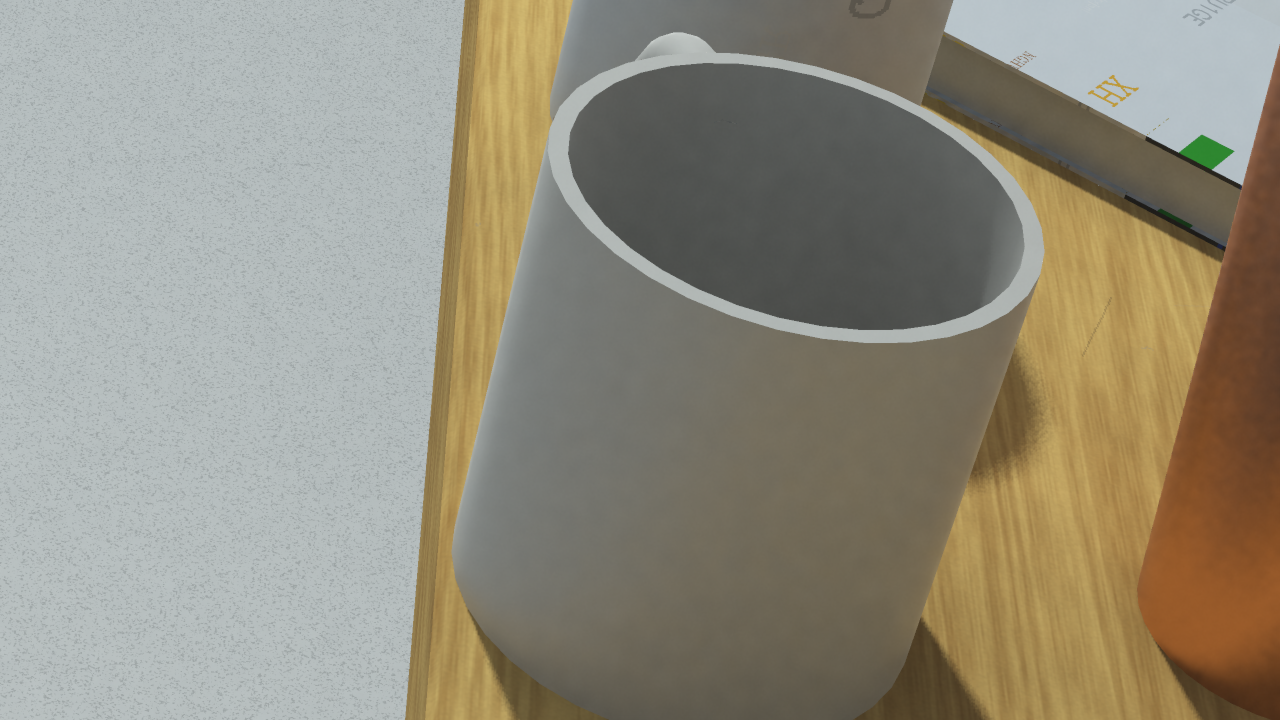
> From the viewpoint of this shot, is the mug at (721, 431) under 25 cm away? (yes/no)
No
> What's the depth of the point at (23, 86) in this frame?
Approx. 219.4 cm
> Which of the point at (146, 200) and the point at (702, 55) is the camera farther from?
The point at (146, 200)
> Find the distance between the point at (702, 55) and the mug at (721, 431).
Approx. 7.3 cm
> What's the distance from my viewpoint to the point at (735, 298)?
Approx. 54.3 cm
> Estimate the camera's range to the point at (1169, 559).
Approx. 54.1 cm
